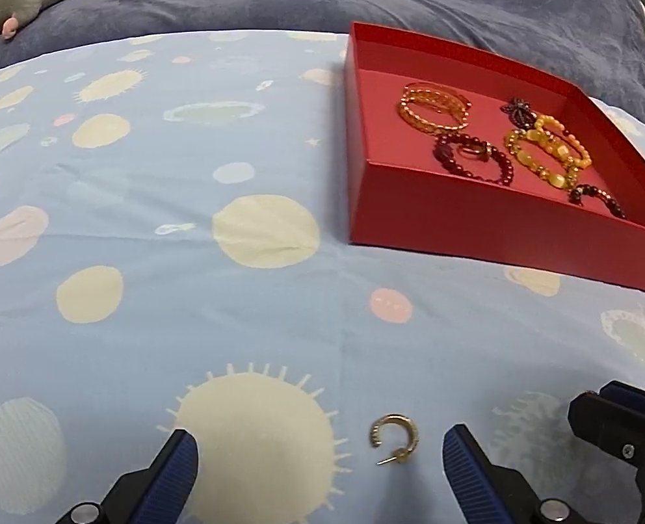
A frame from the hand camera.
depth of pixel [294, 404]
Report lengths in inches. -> The camera is 5.6 in from pixel [294, 404].
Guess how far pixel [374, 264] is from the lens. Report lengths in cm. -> I'd say 19.2 cm.
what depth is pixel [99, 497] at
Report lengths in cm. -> Roughly 10.8 cm.
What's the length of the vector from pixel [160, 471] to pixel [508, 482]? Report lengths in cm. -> Roughly 8.7 cm in a straight line.
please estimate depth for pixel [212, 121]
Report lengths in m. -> Estimated at 0.266 m.
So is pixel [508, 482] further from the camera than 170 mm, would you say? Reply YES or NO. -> NO
